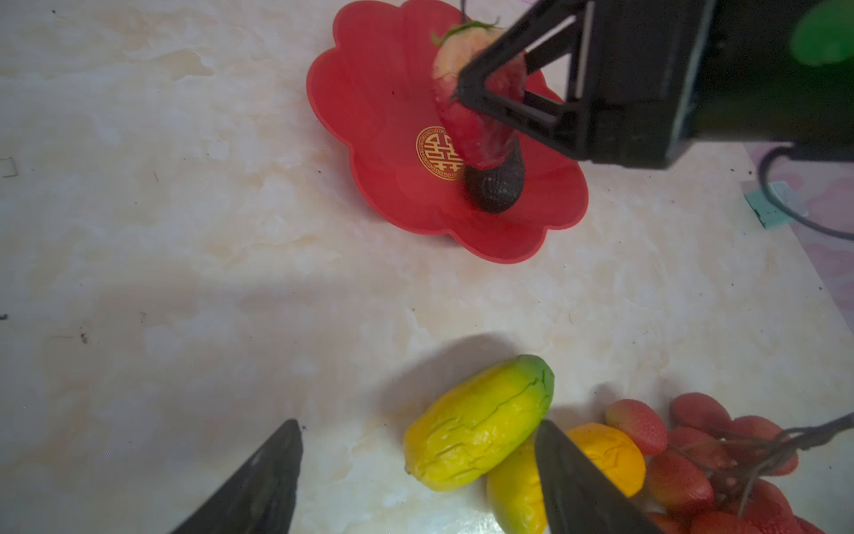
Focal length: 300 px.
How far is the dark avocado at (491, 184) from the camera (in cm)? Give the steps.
Physical size ≈ 4.9 cm
Edge pixels: (471, 195), (525, 168)
Size in the image = √((525 − 471)² + (195 − 168)²) = 60 px
Depth = focal length × physical size / size in the image = 300 × 4.9 / 60 = 24.5 cm
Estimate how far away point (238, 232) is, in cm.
21.0
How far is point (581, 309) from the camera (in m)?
0.287
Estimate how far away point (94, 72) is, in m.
0.214
